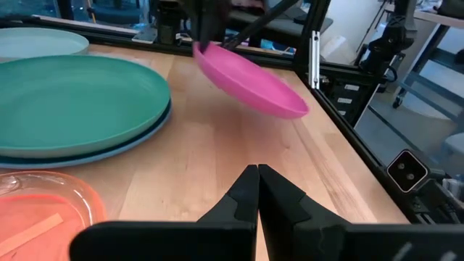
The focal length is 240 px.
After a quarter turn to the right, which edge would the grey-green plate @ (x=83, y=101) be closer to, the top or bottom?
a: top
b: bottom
a

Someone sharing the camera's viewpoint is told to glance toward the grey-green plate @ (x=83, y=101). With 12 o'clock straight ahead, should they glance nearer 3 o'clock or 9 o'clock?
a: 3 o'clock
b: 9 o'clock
b

